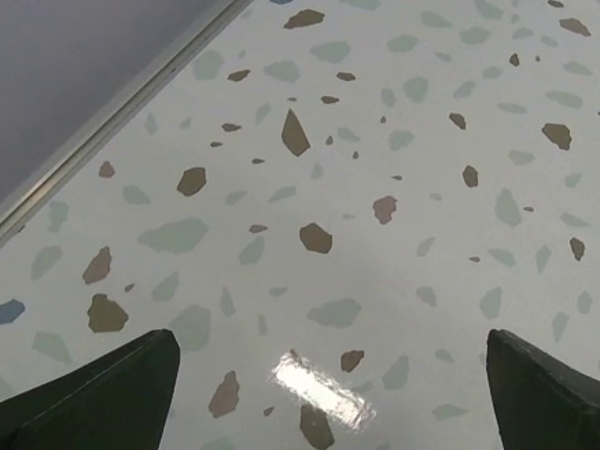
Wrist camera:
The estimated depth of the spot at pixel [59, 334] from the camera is 26 cm.
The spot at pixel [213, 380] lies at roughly 24 cm from the camera.
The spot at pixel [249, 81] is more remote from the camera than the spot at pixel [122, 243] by 5 cm.
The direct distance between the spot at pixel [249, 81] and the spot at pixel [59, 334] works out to 17 cm.
